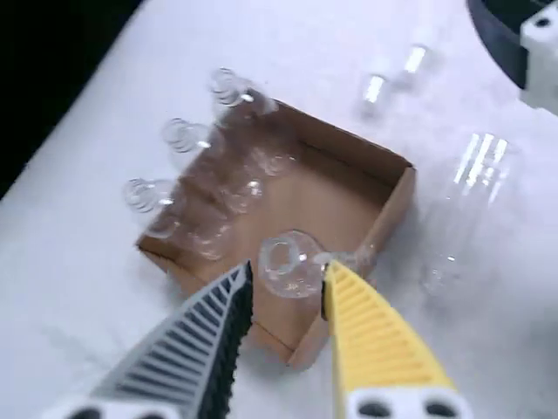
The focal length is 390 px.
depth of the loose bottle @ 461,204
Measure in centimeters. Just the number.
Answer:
30.1
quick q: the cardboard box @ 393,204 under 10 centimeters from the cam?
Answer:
no
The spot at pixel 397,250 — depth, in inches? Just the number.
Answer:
11.9
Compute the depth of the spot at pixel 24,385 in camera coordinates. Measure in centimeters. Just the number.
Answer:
35.5
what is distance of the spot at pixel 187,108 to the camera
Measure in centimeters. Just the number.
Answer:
41.0
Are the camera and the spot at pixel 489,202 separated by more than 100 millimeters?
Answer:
yes
